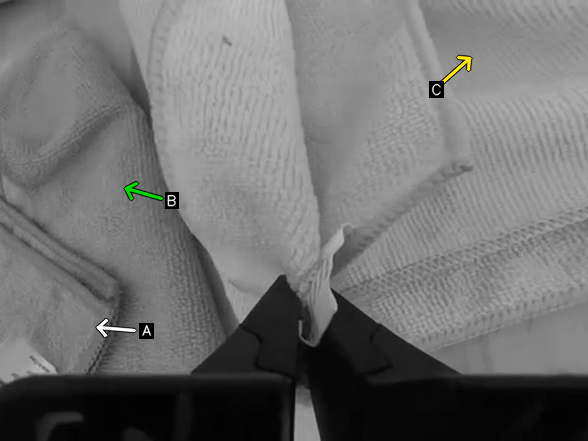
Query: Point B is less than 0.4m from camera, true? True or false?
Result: true
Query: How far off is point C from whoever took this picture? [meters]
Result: 0.145
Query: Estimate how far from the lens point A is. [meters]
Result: 0.151
